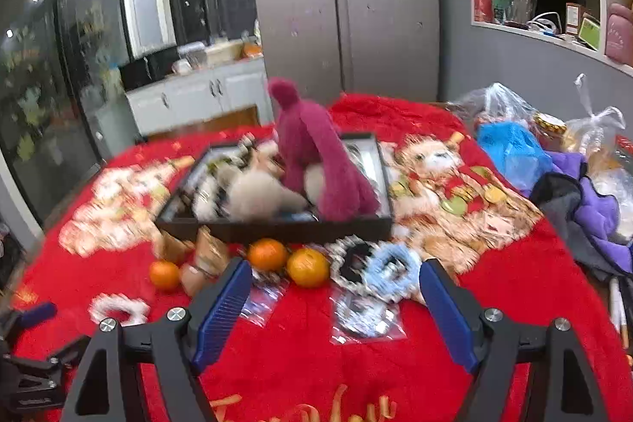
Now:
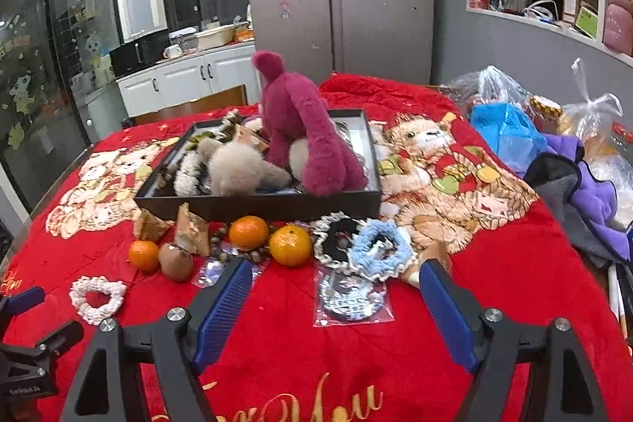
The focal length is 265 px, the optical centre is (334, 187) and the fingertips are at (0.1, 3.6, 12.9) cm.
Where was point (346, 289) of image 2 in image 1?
[361, 308]
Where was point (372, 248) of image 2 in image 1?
[384, 270]
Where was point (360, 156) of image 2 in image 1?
[372, 181]
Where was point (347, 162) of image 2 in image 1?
[360, 188]
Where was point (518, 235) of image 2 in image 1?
[523, 253]
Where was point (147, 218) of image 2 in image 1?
[167, 241]
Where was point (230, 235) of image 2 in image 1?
[249, 258]
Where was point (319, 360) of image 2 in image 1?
[336, 373]
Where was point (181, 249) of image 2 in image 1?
[202, 271]
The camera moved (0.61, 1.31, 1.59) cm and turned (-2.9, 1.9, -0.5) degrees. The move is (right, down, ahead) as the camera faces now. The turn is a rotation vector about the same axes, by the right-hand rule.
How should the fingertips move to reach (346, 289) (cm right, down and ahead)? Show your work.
In image 1: (361, 308)
Lens distortion: small
Corrected for the turn = (361, 308) rotated by (2.9, -1.9, 0.5) degrees = (351, 292)
Disparity in x = 351 - 346 = 5 px, too small to triangulate
Estimated depth ≈ 21.3 cm
Right of the camera ≈ 1.1 cm
Down from the camera ≈ 8.7 cm
Offset = (right, down, depth) - fingertips = (1.1, 8.7, 21.3) - (0.1, 3.6, 12.9) = (1.0, 5.1, 8.4) cm
Would closing now pinch that exact spot? no
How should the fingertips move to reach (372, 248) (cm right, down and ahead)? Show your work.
In image 1: (384, 270)
Lens distortion: small
Corrected for the turn = (384, 270) rotated by (2.9, -1.9, 0.5) degrees = (374, 255)
Disparity in y = 255 - 248 = 7 px, too small to triangulate
Estimated depth ≈ 22.7 cm
Right of the camera ≈ 3.4 cm
Down from the camera ≈ 5.4 cm
Offset = (right, down, depth) - fingertips = (3.4, 5.4, 22.7) - (0.1, 3.6, 12.9) = (3.3, 1.8, 9.8) cm
Would closing now pinch that exact spot? no
